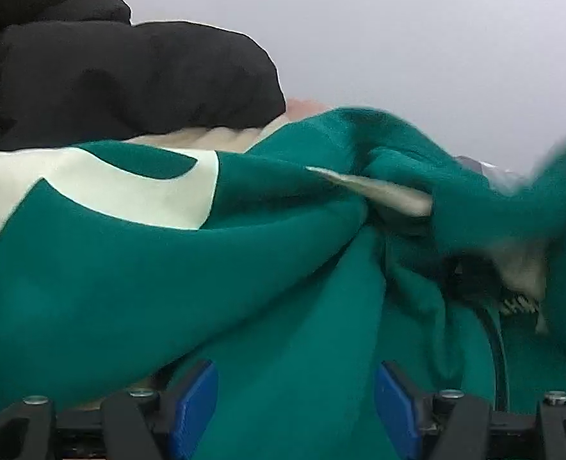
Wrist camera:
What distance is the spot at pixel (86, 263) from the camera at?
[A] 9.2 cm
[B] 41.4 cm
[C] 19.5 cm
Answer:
C
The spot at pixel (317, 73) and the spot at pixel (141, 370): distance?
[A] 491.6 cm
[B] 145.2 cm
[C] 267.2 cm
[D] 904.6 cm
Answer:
B
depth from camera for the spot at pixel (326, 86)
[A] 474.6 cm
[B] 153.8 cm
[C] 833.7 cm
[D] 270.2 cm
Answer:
B
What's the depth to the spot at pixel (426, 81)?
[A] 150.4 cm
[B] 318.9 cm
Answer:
A
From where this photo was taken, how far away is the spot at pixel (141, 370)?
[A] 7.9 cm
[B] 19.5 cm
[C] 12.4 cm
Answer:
B
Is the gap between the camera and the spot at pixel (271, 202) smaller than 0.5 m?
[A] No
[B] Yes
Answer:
B
